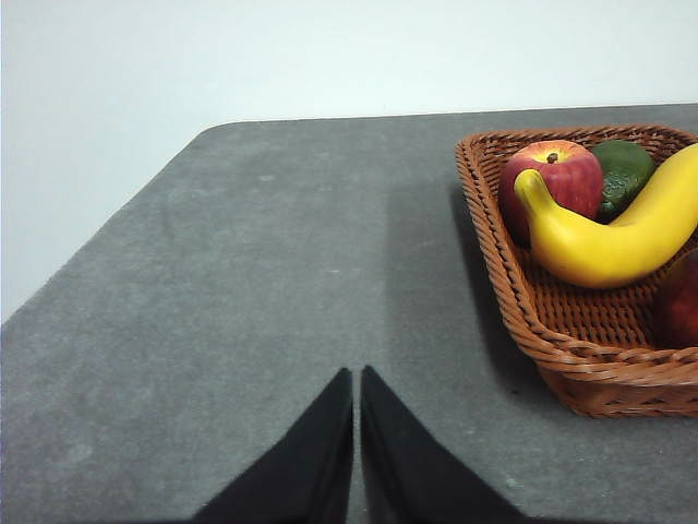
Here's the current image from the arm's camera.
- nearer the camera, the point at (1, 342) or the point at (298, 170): The point at (1, 342)
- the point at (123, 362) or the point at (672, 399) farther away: The point at (123, 362)
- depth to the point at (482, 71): 67.7 cm
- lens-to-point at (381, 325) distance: 31.7 cm
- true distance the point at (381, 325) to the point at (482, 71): 49.5 cm
